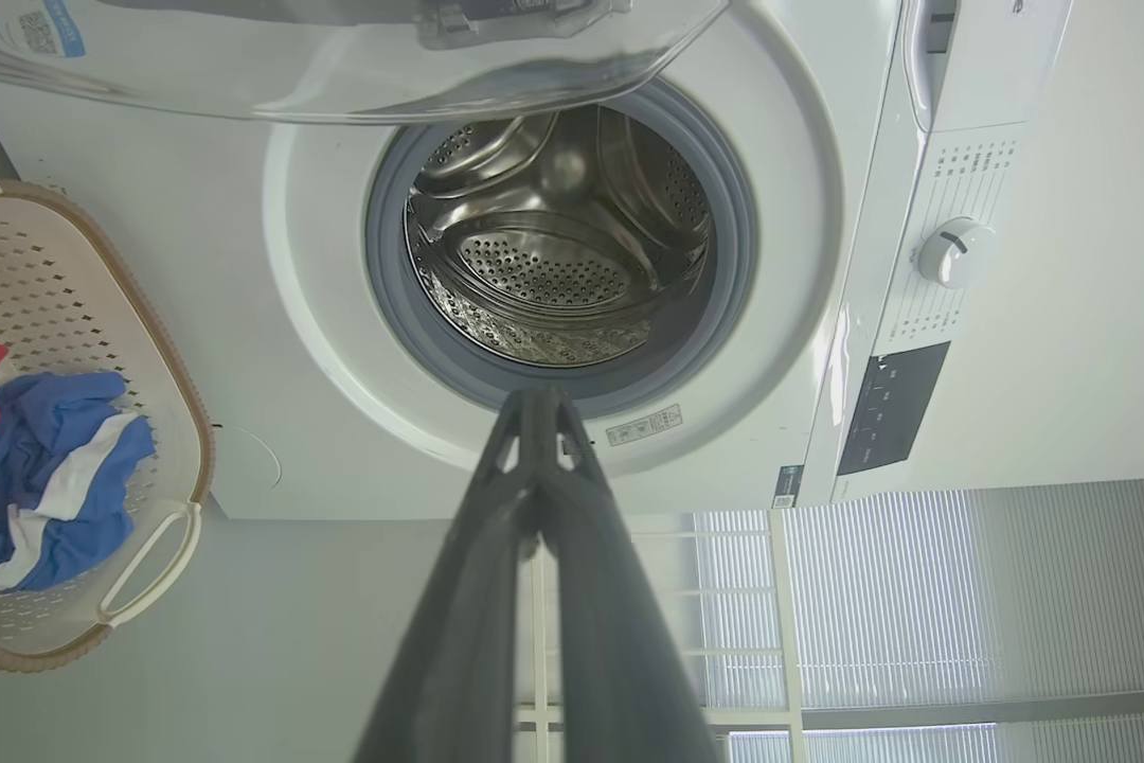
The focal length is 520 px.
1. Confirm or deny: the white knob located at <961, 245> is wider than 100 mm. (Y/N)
N
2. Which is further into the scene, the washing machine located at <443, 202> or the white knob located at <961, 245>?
the washing machine
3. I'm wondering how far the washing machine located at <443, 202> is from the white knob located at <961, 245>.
67 cm
